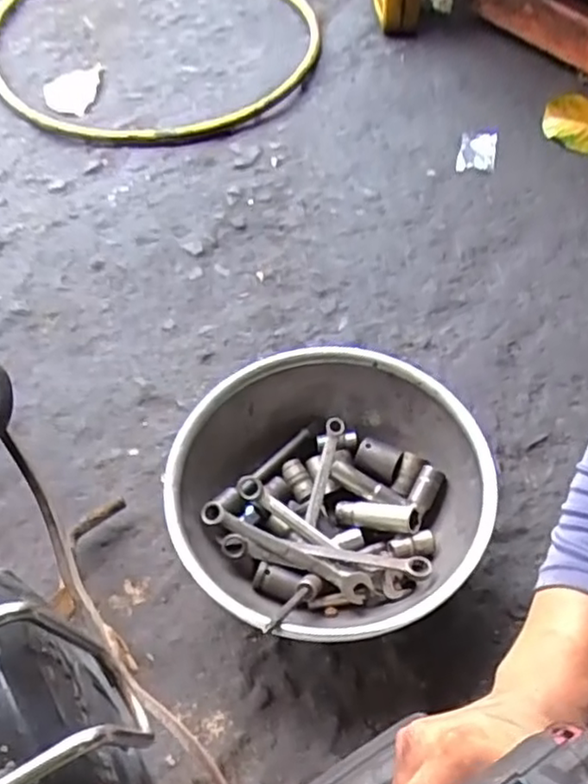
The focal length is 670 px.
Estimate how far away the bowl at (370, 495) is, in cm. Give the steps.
Opposite edges: (163, 495), (498, 495)
True span ≈ 29.5 cm
Span in pixels = 498 - 163 = 335 px
Depth = focal length * true span / span in pixels = 670 * 29.5 / 335 = 59.0 cm
